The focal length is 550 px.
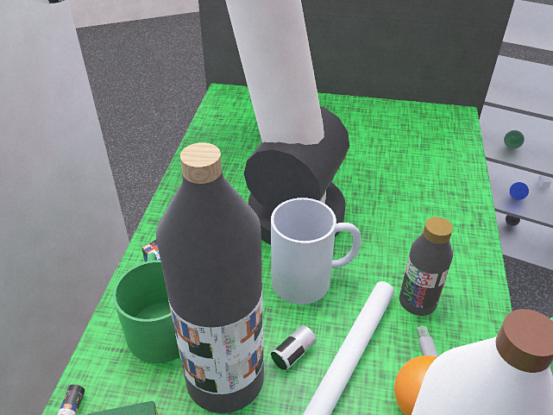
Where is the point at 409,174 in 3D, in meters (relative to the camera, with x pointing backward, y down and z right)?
(-0.888, -0.053, 0.213)

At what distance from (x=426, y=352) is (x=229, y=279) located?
30.0 centimetres

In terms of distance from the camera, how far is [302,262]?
2.112 ft

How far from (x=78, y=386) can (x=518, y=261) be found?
1599 millimetres

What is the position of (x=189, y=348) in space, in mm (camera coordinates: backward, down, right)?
(-521, 133, -82)

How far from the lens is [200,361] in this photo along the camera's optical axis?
526 mm

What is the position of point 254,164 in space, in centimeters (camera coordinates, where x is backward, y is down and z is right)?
(-69.8, -5.5, -2.7)

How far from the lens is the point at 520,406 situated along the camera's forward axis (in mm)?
307

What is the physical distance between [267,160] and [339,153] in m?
0.106

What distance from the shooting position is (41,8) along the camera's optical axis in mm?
971

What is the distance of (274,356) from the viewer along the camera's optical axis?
0.623 metres

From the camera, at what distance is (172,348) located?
622 mm

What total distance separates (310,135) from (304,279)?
0.578ft

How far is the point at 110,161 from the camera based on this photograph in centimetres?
222.1

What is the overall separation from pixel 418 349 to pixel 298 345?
0.145 m

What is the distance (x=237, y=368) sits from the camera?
1.768 ft

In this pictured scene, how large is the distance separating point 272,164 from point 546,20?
1207 mm

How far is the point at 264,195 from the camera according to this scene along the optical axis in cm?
72.7
